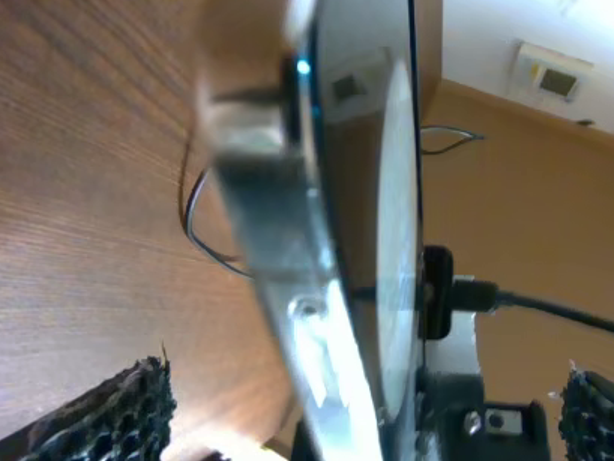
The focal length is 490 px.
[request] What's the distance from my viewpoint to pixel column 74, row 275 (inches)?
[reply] 11.0
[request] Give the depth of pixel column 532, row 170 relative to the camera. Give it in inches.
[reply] 36.8
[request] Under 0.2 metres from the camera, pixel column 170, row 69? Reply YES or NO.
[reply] NO
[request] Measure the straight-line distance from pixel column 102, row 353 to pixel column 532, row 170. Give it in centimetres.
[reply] 86.4
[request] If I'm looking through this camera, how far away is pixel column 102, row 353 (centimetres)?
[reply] 33.0
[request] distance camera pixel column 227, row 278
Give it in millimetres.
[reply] 443
